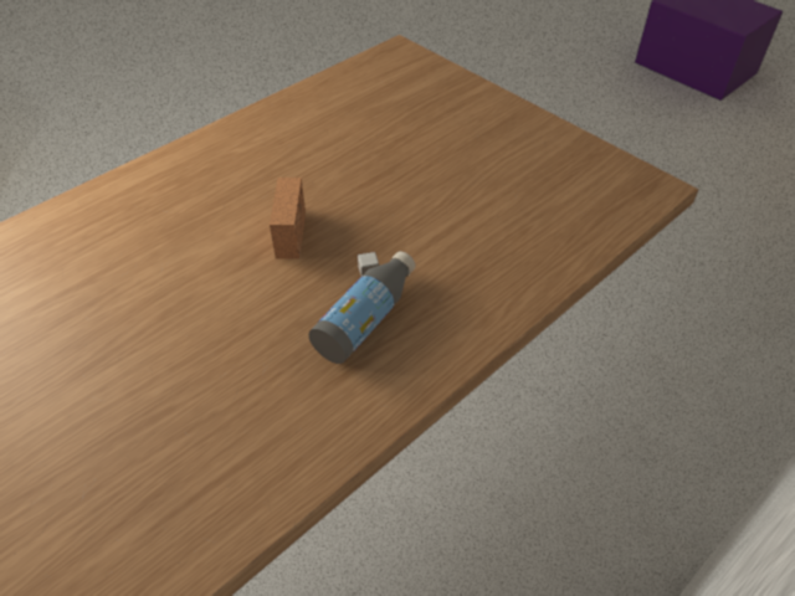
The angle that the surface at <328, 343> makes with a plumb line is 1°.
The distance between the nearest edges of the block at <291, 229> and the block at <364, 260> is 7.9cm.
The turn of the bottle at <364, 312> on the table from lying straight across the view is 56°.
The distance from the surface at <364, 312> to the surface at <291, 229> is 16.3cm.
